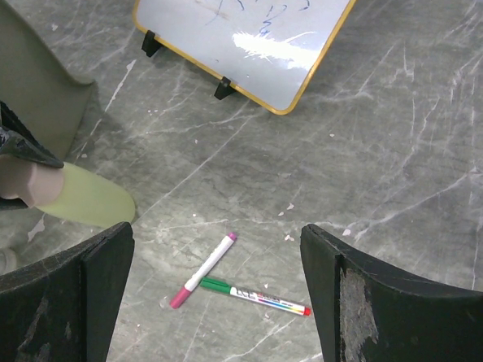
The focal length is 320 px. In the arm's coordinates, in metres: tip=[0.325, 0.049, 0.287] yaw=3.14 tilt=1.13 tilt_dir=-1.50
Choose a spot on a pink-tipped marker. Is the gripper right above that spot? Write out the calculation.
Pink-tipped marker: at (231, 237)
Where the gripper would land: (261, 254)
Error right in the picture ≈ -0.038 m
Error up in the picture ≈ 0.021 m
Picture right, in the arm's axes = (cos(yaw), sin(yaw)) = (cos(3.14), sin(3.14)) = (-1.000, 0.002)
Picture up, in the arm's axes = (-sin(yaw), cos(yaw)) = (-0.002, -1.000)
Move = error right × picture right + error up × picture up = -0.038 × (-1.000, 0.002) + 0.021 × (-0.002, -1.000) = (0.038, -0.021) m
Target = tip + move = (0.325, 0.049) + (0.038, -0.021) = (0.363, 0.028) m
Distance to move = √(0.038² + (-0.021)²) = 0.043 m
Lined up (within 0.02 m)? 0.043 ≥ 0.02, so no
